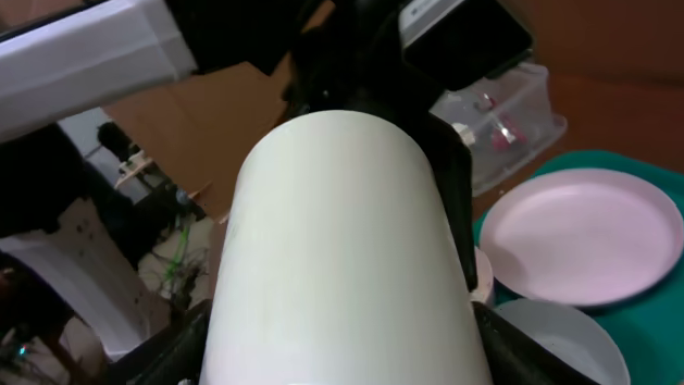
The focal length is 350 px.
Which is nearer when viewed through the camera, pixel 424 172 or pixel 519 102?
pixel 424 172

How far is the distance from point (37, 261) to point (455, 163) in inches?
14.50

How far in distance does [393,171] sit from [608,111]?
1.876 feet

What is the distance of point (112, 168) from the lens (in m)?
3.044

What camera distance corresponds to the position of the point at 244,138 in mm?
880

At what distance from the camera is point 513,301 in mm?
325

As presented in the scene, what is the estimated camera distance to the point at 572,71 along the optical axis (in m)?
0.605

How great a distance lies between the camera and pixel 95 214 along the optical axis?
34.7cm

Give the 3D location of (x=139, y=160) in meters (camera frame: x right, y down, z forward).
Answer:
(-1.746, -0.276, 3.024)

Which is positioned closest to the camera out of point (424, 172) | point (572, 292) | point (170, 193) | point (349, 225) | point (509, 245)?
point (349, 225)

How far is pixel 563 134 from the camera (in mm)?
518

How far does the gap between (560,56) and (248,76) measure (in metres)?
0.631

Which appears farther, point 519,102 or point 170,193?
point 170,193

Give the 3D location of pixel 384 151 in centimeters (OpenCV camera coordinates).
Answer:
(1.0, -1.0, 8.4)

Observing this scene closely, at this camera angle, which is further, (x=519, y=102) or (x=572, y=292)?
(x=519, y=102)

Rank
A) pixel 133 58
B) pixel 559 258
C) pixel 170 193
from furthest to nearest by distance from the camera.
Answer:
pixel 170 193 → pixel 559 258 → pixel 133 58

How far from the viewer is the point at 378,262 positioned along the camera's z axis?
6.5 centimetres

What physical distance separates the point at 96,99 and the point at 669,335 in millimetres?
471

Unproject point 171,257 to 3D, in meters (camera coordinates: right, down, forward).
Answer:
(-1.427, 0.542, 2.936)

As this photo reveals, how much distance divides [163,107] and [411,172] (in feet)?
2.831

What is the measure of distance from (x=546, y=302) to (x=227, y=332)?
32.8cm

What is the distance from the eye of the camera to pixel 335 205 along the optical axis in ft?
0.234

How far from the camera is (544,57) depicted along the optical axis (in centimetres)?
63.7
